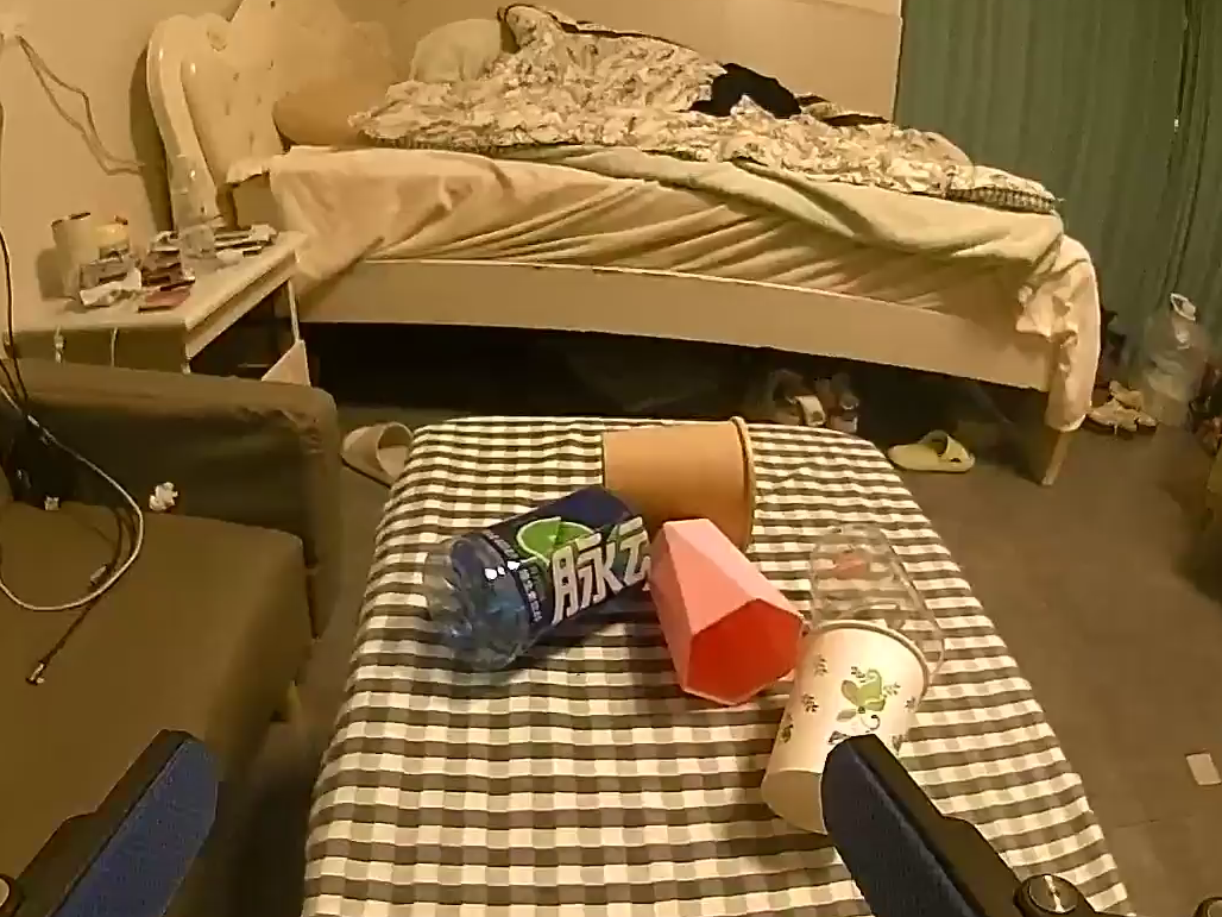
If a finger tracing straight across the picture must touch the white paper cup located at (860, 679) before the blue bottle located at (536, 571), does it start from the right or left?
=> right
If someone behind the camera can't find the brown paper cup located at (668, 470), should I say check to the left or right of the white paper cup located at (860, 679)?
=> left
